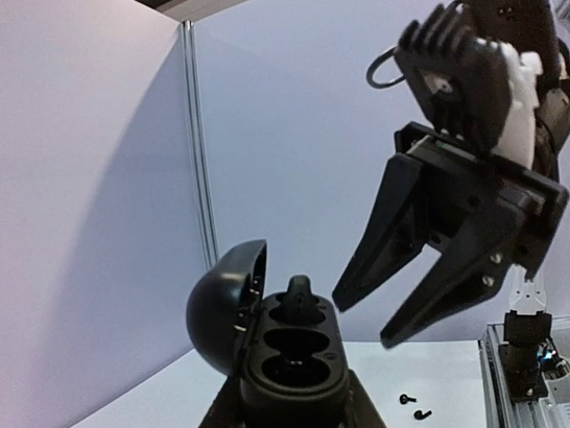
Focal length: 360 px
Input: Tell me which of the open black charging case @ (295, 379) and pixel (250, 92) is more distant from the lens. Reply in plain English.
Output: Between pixel (250, 92) and the open black charging case @ (295, 379), the one that lies farther from the camera is pixel (250, 92).
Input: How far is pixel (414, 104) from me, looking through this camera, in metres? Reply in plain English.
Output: Relative to the camera, pixel (414, 104) sits at a depth of 0.750 m.
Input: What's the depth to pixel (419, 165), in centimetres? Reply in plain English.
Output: Pixel (419, 165) has a depth from the camera of 16.9 cm.
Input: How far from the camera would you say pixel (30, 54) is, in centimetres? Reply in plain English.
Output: The range from the camera to pixel (30, 54) is 51.2 cm.
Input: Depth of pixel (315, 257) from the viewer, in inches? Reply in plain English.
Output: In this image, the depth of pixel (315, 257) is roughly 35.4 in.
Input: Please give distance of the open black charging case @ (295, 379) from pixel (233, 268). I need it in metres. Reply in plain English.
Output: Measured point to point, the open black charging case @ (295, 379) and pixel (233, 268) are 0.037 m apart.
